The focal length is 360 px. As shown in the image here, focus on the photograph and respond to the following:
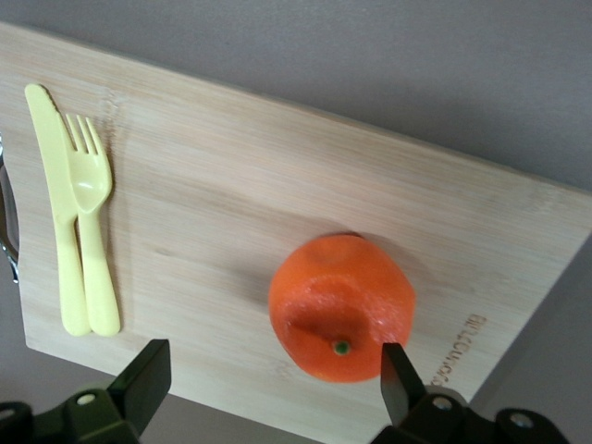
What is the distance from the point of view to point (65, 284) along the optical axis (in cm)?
24.2

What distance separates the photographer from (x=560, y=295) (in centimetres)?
21.1

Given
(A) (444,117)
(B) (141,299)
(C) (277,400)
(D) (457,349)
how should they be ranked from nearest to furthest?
(A) (444,117) → (D) (457,349) → (B) (141,299) → (C) (277,400)

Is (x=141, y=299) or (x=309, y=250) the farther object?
(x=141, y=299)

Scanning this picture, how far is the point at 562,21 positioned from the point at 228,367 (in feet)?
0.91

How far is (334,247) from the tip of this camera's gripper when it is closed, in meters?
0.06

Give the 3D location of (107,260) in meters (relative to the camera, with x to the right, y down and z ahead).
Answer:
(-0.127, 0.023, 0.236)

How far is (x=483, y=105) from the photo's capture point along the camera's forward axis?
0.576ft

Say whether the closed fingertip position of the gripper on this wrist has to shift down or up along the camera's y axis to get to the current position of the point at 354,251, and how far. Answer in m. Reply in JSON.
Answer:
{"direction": "up", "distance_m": 0.050}

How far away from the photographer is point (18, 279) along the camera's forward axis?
0.26 meters

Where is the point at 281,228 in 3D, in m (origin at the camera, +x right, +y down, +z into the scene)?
(-0.010, 0.002, 0.208)

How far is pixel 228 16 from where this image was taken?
0.574 feet

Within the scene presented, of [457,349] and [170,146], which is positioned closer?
[170,146]

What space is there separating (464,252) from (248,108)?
0.14 m

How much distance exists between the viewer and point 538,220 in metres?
0.18

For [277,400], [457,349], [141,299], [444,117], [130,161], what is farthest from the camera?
[277,400]

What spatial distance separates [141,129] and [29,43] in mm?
69

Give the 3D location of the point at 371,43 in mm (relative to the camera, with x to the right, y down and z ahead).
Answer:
(35, -88, 171)

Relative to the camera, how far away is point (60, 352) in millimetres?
284

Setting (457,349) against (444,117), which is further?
(457,349)

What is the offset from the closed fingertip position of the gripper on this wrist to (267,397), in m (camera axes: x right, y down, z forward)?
(-0.013, 0.067, 0.105)

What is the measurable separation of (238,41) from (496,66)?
0.411 feet

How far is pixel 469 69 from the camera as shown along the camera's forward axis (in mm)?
170

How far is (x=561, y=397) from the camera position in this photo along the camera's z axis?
0.794ft

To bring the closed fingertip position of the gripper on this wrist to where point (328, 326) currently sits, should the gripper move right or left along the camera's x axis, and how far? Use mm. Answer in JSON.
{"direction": "right", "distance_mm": 24}

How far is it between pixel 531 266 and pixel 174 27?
0.23 metres

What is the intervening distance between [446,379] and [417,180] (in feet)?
0.46
